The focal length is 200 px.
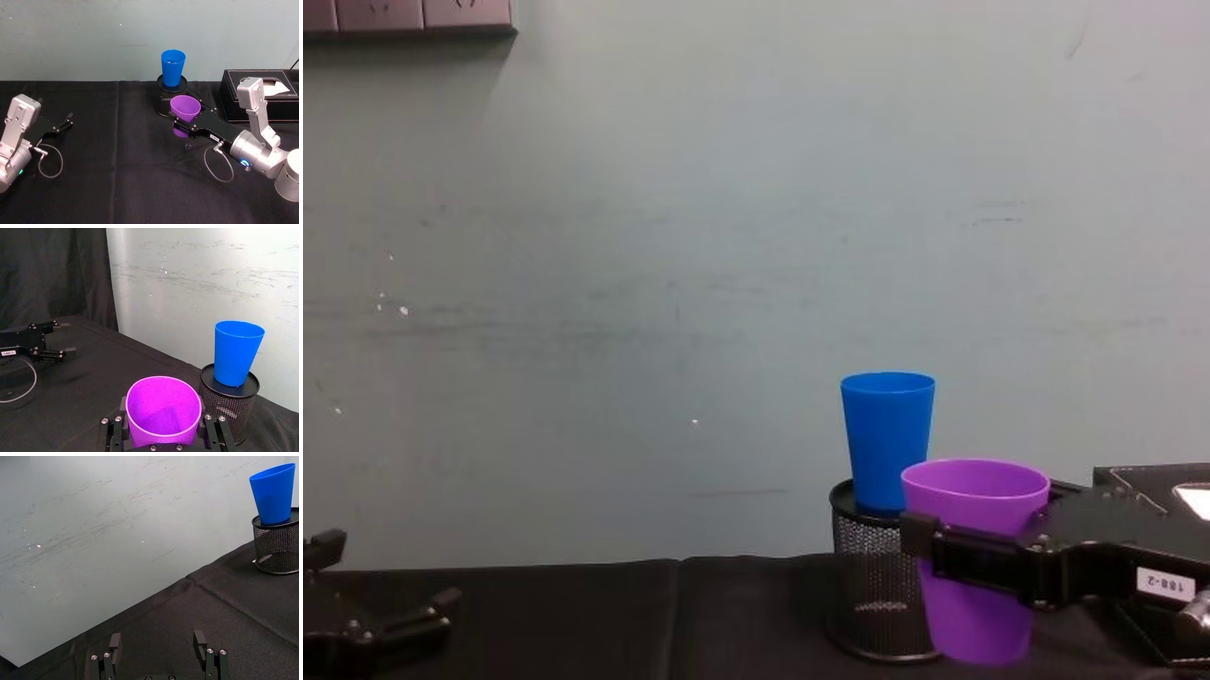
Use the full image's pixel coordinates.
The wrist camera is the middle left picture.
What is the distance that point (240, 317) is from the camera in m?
0.663

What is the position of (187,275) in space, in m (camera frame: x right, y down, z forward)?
(0.148, -0.247, 0.751)

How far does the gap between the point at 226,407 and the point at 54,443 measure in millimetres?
264

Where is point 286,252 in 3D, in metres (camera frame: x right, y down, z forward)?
(0.368, -0.235, 0.527)

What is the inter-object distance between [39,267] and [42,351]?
0.562 metres

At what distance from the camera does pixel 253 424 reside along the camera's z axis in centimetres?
33.6

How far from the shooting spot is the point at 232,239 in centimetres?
60.7

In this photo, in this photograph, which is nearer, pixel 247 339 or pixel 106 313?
pixel 247 339

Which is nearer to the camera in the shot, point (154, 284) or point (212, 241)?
point (212, 241)

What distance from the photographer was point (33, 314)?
2.623 ft

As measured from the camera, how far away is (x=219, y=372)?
284 mm

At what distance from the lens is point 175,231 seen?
729 millimetres

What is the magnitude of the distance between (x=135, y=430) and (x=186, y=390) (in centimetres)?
5.1

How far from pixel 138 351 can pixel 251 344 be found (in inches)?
14.13

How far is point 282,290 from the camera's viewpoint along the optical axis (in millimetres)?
559

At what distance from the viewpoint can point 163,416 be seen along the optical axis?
0.548 feet

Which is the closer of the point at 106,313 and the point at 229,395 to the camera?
the point at 229,395

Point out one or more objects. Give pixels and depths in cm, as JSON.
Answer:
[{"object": "empty purple cup", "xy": [162, 410], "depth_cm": 16.6}]
